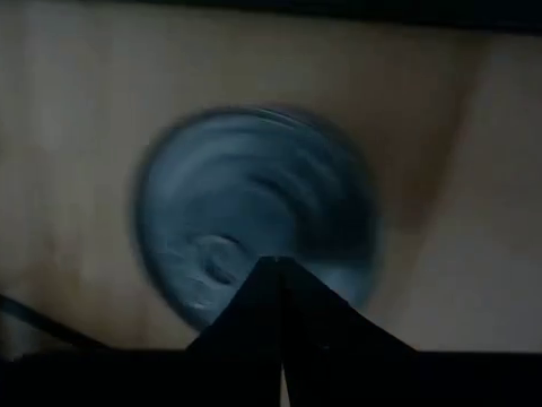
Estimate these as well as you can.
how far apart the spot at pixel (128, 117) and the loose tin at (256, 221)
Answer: about 7.5 cm
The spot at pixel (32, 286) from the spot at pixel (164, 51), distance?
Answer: about 17.6 cm
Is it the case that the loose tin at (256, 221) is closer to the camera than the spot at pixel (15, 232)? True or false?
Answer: true
